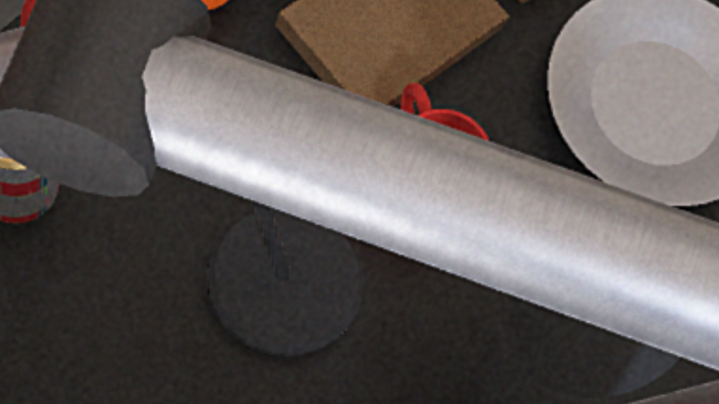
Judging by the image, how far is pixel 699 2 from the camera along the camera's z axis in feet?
4.824

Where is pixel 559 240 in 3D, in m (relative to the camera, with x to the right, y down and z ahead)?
(0.088, 0.017, 0.771)

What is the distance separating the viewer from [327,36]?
4.568 ft

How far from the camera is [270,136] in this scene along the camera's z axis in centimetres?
78.0

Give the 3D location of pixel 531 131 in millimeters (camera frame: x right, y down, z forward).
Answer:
(140, -58, 1425)

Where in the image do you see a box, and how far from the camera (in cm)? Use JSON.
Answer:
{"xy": [393, 17], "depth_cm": 140.9}

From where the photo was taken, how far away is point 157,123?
0.786 m

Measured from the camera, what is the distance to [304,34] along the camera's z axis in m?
1.389

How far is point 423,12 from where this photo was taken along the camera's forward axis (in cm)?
141.6

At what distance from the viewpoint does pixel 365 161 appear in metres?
0.777

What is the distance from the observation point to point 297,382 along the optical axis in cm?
131.7
